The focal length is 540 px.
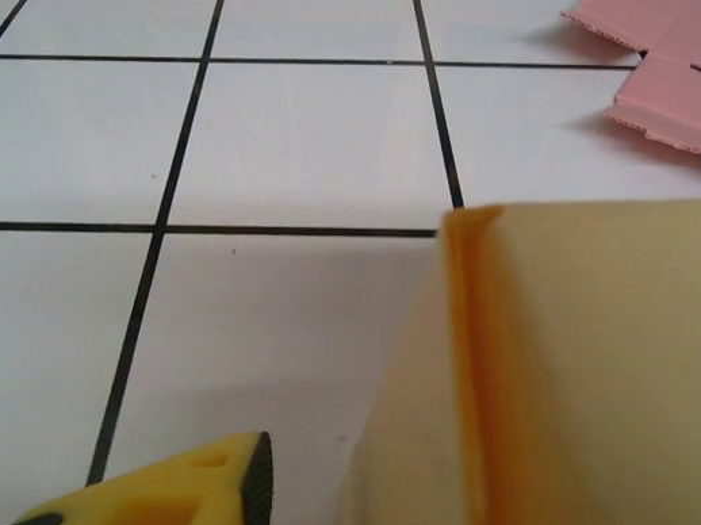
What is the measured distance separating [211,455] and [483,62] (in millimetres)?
215

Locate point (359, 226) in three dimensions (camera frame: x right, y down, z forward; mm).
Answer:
(3, -12, 178)

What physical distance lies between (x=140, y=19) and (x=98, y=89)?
0.059m

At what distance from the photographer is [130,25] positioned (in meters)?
0.249

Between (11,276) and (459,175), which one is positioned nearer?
(11,276)

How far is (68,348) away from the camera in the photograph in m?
0.144

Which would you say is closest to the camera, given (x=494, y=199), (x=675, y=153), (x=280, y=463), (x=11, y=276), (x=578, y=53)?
(x=280, y=463)

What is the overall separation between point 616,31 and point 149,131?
0.214 m

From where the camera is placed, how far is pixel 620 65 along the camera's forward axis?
24.4 cm

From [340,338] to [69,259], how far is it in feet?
0.292

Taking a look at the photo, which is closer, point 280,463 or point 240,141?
point 280,463

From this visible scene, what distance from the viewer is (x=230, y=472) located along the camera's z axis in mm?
74

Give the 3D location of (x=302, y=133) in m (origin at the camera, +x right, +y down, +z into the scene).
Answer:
(-0.019, -0.050, 0.205)

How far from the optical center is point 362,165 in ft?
0.642

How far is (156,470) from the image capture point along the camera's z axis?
0.075m

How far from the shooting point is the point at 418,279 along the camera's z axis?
0.543 ft

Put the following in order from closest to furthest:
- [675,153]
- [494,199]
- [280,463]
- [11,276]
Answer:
[280,463], [11,276], [494,199], [675,153]

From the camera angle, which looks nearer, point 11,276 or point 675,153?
point 11,276

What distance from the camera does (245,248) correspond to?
169mm

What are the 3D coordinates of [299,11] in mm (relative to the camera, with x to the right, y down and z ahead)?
(-25, -124, 262)

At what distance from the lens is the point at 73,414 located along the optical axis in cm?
13.3

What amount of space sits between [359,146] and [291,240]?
52 mm

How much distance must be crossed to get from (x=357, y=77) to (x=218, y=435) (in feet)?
0.528
